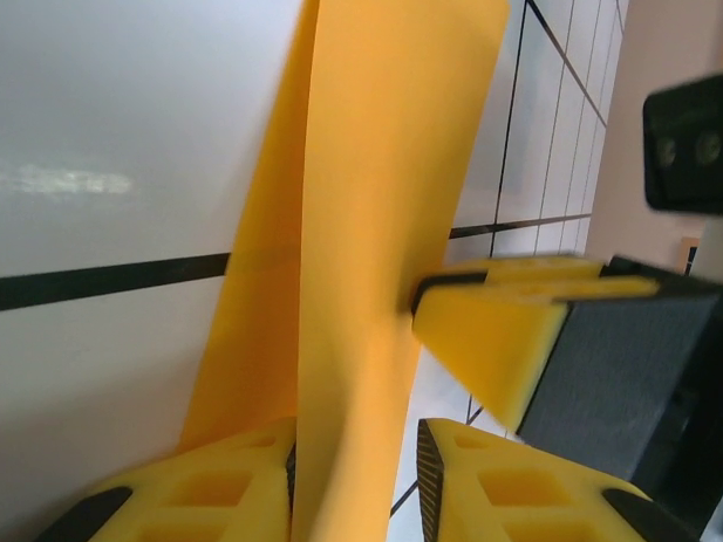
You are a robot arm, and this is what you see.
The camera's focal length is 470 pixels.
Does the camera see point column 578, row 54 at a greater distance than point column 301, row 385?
yes
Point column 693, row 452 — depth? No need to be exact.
Estimated at 12 cm.
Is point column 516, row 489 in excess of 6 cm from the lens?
yes
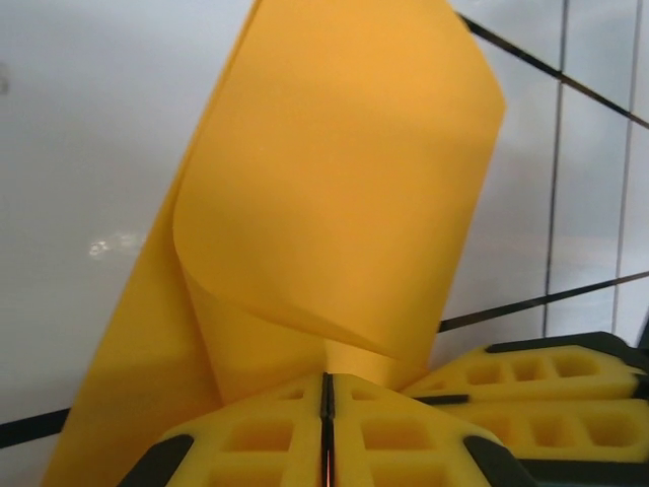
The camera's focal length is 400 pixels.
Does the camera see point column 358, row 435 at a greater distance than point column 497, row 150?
no
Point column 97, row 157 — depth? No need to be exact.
Estimated at 7 cm.
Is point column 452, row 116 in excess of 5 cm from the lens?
yes
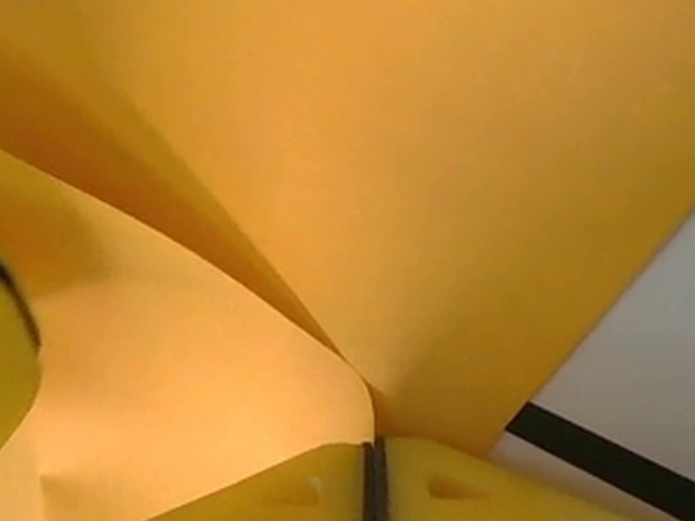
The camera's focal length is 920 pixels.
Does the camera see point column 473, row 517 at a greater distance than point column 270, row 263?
no
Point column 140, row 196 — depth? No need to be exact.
Estimated at 11 cm.
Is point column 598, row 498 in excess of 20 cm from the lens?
no
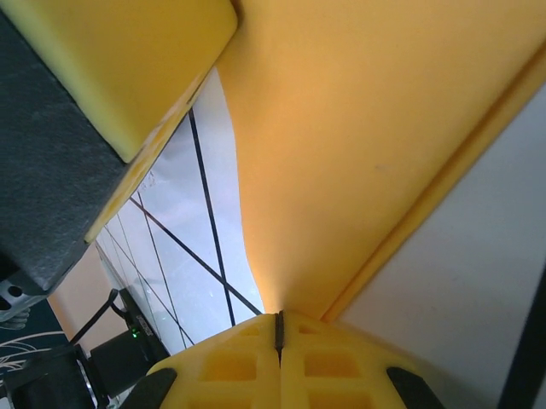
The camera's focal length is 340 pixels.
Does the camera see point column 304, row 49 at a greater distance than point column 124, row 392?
no
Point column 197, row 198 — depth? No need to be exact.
Estimated at 13 cm.
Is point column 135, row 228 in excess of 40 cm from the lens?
no
